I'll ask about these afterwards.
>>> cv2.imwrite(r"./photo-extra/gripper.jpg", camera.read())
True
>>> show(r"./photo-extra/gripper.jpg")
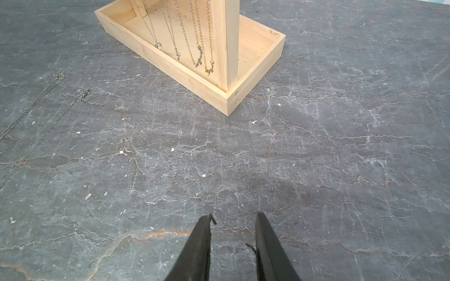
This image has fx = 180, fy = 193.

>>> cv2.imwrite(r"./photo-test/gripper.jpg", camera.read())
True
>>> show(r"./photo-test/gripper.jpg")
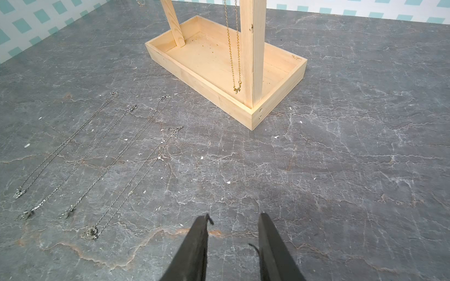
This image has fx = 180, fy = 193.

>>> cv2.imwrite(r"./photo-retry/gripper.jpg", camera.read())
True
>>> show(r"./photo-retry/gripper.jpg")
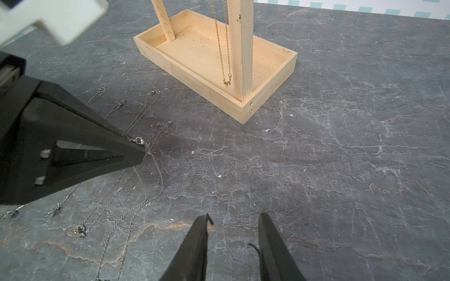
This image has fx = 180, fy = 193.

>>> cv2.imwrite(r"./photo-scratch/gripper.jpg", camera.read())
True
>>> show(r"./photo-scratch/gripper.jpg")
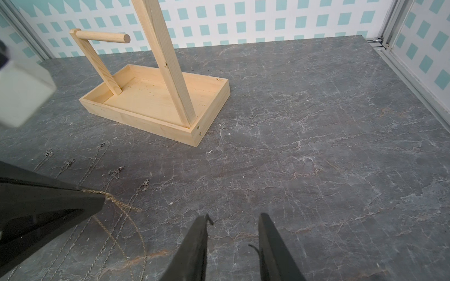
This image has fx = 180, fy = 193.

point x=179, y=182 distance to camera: 0.293 meters
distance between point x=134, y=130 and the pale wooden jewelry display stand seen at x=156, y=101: 0.085 meters
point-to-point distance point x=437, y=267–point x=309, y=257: 0.125 meters
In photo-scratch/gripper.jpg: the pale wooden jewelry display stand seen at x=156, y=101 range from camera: 0.434 meters
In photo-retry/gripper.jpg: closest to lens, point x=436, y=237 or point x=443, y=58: point x=436, y=237
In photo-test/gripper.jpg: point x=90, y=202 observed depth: 0.257 meters
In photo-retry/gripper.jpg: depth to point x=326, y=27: 0.405 meters
